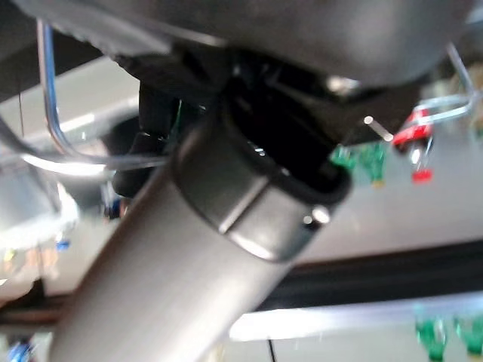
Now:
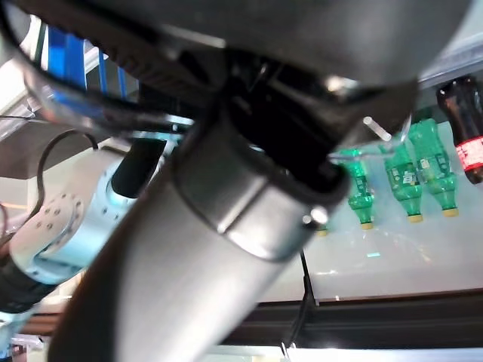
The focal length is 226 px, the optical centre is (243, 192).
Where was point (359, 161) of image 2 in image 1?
hidden
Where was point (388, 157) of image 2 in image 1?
hidden
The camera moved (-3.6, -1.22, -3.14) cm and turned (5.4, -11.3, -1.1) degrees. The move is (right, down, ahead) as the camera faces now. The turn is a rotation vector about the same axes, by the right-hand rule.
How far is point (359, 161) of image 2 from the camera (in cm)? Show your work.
In image 1: hidden, so can't triangulate
Depth by eye ~ 59.8 cm
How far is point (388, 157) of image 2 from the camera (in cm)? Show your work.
In image 1: hidden, so can't triangulate
Depth by eye ~ 54.5 cm
